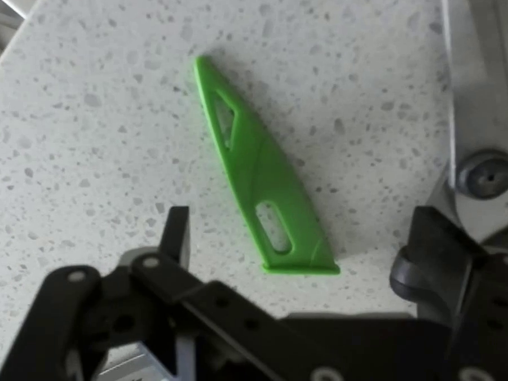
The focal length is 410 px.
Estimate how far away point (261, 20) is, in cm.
13.3
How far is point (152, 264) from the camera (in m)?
0.114
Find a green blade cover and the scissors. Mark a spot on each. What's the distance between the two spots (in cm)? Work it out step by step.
Green blade cover: at (264, 170), depth: about 15.4 cm
Scissors: at (485, 110), depth: about 13.7 cm
Offset across the image: about 7.4 cm
Depth offset = 15.4 - 13.7 = 1.7 cm
Distance = sqrt(offset across the image^2 + depth offset^2) = sqrt(7.4^2 + 1.7^2) = 7.6 cm
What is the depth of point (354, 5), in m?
0.130
